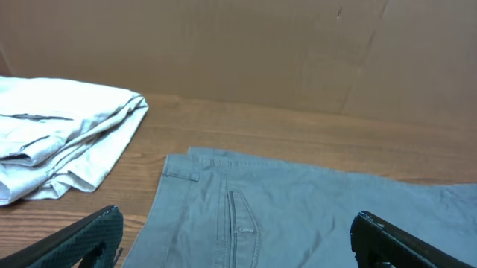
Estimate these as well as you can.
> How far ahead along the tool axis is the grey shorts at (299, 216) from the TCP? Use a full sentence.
The remaining forward travel before the fingers are even with the grey shorts at (299, 216) is 17.0 cm.
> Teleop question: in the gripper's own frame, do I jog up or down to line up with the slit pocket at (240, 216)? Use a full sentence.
In the tool frame, pointing straight at the slit pocket at (240, 216) requires the gripper to move down.
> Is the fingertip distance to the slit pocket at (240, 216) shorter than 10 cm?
no
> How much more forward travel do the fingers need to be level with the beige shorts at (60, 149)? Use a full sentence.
Projected onto the approach axis, the distance from the fingertips to the beige shorts at (60, 149) comes to 19.8 cm.
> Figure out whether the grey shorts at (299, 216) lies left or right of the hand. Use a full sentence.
To grasp the grey shorts at (299, 216), the jaws have to slide right.
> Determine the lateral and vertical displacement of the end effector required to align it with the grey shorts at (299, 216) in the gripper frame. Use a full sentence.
The in-plane displacement from the gripper axis to the grey shorts at (299, 216) amounts to 7.9 cm to the right and 16.7 cm down.
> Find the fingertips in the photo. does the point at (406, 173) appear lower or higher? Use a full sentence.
The point at (406, 173) is higher in the photo.
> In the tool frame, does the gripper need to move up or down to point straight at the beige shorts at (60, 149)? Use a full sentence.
In the tool frame, the vertical direction toward the beige shorts at (60, 149) is down.
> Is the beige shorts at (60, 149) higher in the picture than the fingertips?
Yes.
